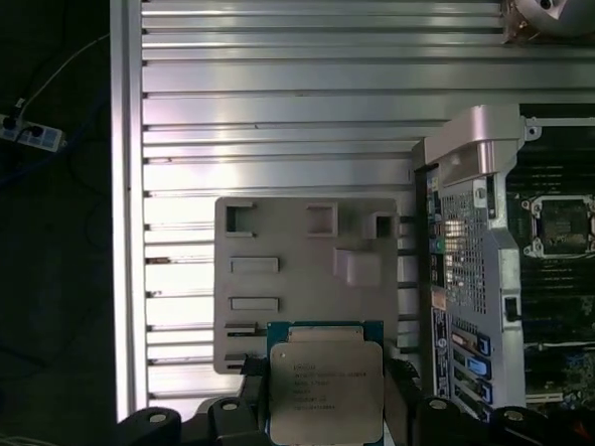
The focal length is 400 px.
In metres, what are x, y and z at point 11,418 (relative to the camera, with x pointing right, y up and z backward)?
(-0.900, -0.615, -1.250)

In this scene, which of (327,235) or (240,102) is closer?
(327,235)

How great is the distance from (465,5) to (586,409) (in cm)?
51.9

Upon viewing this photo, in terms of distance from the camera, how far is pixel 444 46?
19.60 inches

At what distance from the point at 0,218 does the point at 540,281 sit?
4.792ft

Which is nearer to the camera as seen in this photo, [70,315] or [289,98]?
[289,98]

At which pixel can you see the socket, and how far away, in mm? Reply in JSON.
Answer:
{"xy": [564, 227], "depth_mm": 472}

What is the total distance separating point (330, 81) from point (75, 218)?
109.3 cm

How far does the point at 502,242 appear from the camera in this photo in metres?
0.322

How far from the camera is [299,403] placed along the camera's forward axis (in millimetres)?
148

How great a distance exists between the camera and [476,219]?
35.4cm

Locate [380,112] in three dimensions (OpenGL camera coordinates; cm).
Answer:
(10.2, 13.6, -49.0)

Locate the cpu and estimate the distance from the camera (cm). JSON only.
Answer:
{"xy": [326, 380], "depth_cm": 14.9}

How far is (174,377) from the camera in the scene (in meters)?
0.472

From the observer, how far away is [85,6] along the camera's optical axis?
4.264ft

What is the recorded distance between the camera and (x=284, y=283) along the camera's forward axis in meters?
0.471

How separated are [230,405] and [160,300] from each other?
387 mm

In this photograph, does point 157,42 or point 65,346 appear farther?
point 65,346

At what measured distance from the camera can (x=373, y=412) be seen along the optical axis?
148 millimetres

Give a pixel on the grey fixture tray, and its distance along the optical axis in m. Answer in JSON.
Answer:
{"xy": [304, 309], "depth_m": 0.472}
